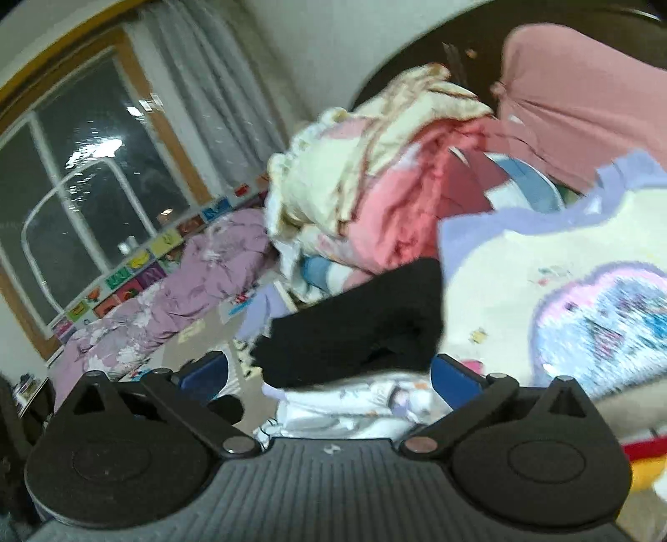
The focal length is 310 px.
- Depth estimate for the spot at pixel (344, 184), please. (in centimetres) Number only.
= 46.2
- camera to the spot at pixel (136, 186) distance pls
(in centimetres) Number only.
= 139.0
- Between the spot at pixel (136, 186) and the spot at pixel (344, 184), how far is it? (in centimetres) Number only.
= 145.9
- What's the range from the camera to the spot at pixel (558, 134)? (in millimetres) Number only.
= 353
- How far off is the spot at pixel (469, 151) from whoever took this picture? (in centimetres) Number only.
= 41.4
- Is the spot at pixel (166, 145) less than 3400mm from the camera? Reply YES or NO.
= YES
